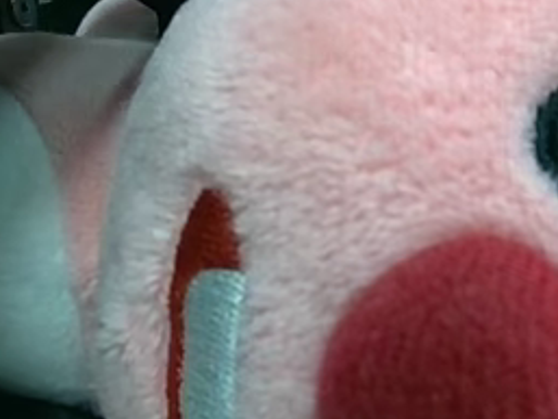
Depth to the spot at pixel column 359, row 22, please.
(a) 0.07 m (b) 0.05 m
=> (a)
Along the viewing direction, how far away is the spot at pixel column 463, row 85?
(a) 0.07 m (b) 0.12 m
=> (a)
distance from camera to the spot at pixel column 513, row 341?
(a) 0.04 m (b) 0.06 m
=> (b)
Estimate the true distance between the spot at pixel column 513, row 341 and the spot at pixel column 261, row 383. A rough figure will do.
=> 0.02 m
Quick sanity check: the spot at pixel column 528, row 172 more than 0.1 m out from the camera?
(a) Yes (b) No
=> (b)
